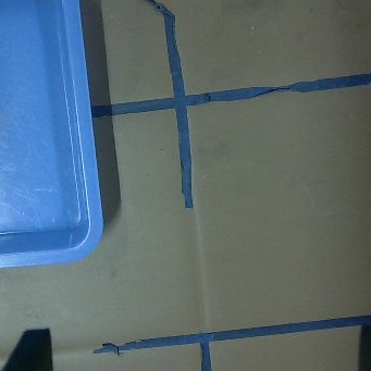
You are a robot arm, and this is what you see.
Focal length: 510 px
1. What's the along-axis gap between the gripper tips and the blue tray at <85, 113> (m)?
Estimated 0.281 metres.
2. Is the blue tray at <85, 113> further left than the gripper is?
yes
